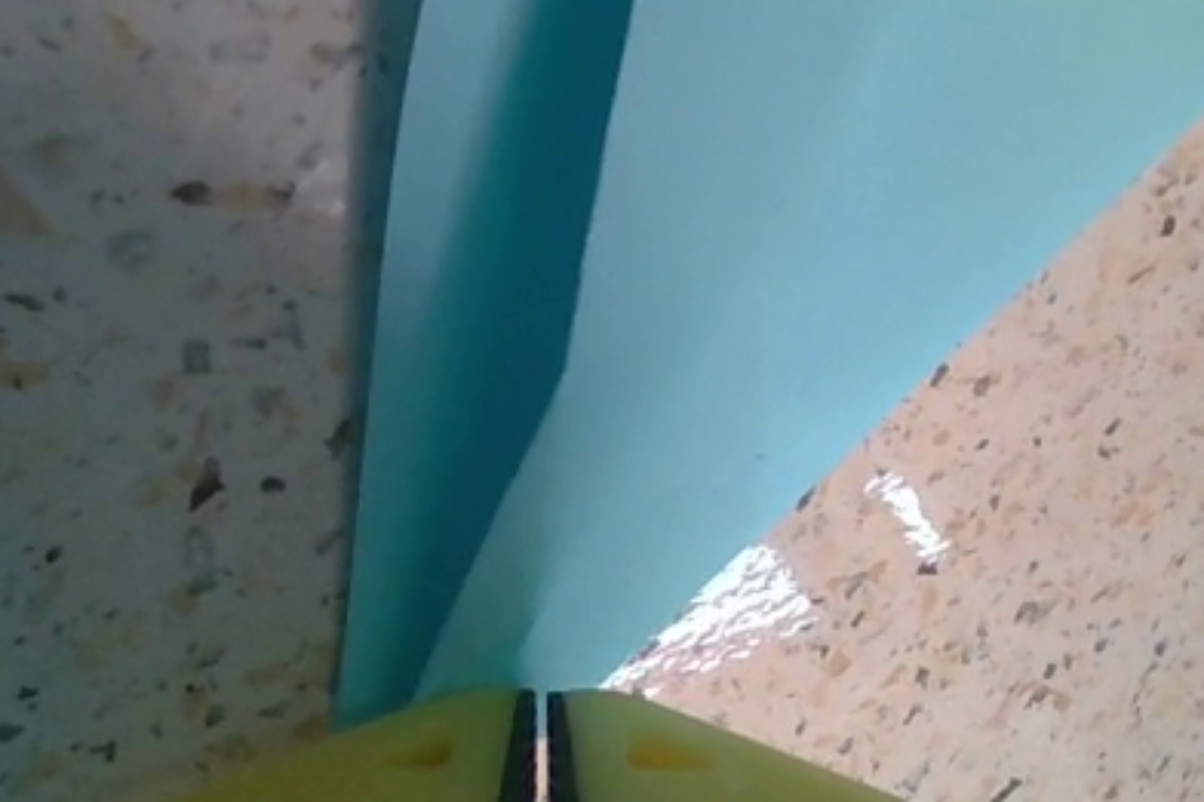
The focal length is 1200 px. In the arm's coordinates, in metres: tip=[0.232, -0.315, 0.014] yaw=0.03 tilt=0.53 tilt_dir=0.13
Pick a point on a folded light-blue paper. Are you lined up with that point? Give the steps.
Folded light-blue paper: pixel (803, 182)
Spot straight below the gripper: (512, 705)
Gap right in the picture: about 0.025 m
Gap up in the picture: about 0.040 m
Picture right, in the arm's axes = (cos(yaw), sin(yaw)) = (cos(0.03), sin(0.03)) = (1.000, 0.030)
Picture up, in the arm's axes = (-sin(yaw), cos(yaw)) = (-0.030, 1.000)
Move = gap right * picture right + gap up * picture up = 0.025 * (1.000, 0.030) + 0.040 * (-0.030, 1.000) = (0.024, 0.041) m
New position = tip + move = (0.232, -0.315) + (0.024, 0.041) = (0.256, -0.274) m
Length of the move = sqrt(0.024^2 + 0.041^2) = 0.048 m
Lined up (within 0.02 m)? 0.048 >= 0.02, so no
